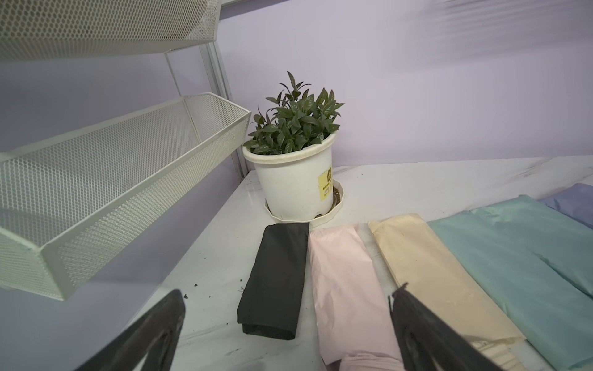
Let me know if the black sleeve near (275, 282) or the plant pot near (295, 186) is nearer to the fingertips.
The black sleeve
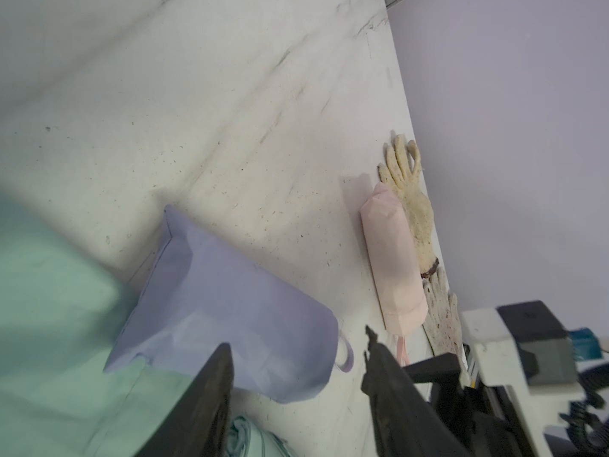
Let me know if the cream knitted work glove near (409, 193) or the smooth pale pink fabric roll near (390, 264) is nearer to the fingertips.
The smooth pale pink fabric roll
